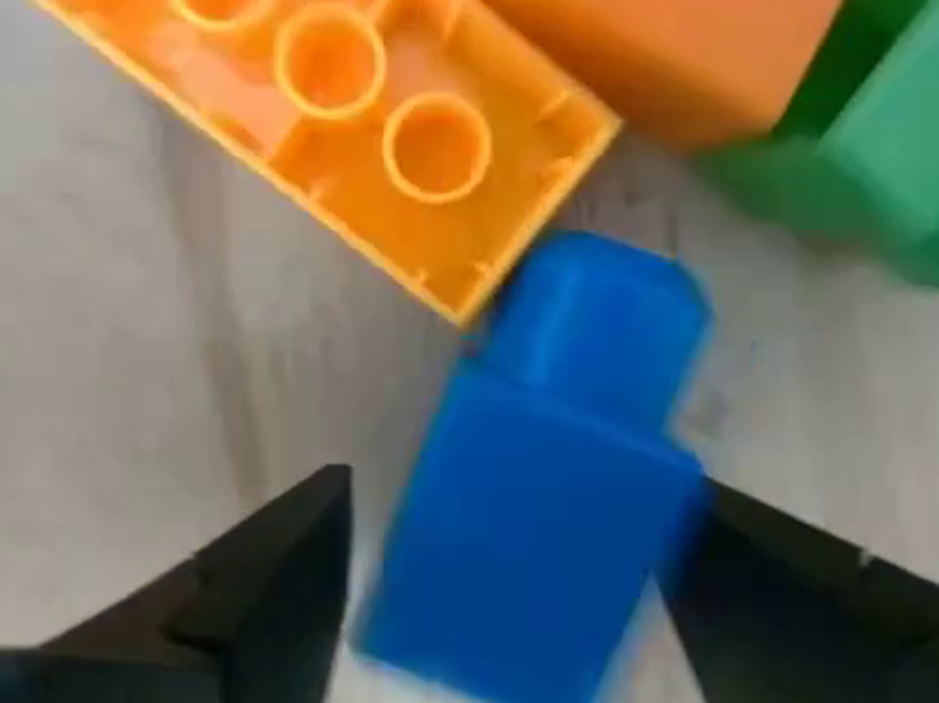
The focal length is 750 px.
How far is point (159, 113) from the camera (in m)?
0.108
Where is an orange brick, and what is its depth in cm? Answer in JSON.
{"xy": [331, 97], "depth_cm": 8.6}
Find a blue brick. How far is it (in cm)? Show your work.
Location: (536, 499)
Opposite edges: (472, 697), (654, 253)
Span in pixels = sqrt((654 - 472)^2 + (697 - 253)^2) = 480 px
Physical span ≈ 5.6 cm
Depth = focal length * physical span / span in pixels = 750 * 5.6 / 480 = 8.8 cm
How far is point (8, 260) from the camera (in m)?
0.110
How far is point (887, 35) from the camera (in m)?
0.084
